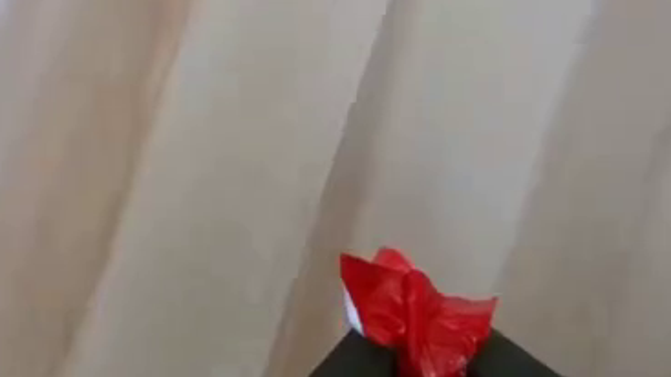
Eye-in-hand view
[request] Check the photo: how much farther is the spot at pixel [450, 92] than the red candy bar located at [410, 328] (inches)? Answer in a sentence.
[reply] The depth gap between the red candy bar located at [410, 328] and the farther spot at pixel [450, 92] is 2.2 inches.
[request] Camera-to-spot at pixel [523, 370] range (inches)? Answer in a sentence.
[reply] The camera sees the spot at pixel [523, 370] at a depth of 3.0 inches.
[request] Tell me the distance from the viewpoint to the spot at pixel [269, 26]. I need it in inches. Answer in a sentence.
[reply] The photo places the spot at pixel [269, 26] at a depth of 5.7 inches.
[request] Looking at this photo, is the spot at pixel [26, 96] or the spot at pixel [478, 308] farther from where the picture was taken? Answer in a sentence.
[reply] From the camera's viewpoint, the farther of the spot at pixel [26, 96] and the spot at pixel [478, 308] is the spot at pixel [26, 96].
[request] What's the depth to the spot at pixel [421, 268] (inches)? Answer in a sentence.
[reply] The range from the camera to the spot at pixel [421, 268] is 5.6 inches.
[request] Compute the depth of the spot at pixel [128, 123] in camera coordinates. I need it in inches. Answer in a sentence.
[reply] The camera is separated from the spot at pixel [128, 123] by 5.7 inches.
